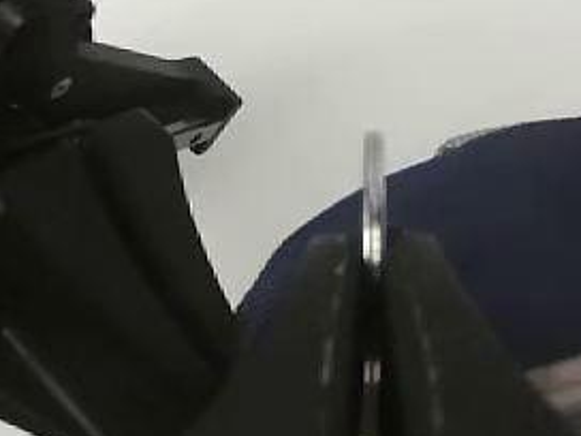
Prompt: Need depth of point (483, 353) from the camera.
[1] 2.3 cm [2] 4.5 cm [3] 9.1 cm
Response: [3] 9.1 cm

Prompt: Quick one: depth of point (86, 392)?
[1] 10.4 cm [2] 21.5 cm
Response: [2] 21.5 cm

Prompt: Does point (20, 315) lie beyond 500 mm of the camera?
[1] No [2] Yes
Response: [1] No

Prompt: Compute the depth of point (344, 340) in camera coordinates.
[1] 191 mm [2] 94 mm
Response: [2] 94 mm

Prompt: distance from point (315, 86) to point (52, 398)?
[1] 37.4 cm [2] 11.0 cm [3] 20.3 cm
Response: [1] 37.4 cm

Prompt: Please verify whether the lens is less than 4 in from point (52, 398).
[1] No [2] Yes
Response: [1] No

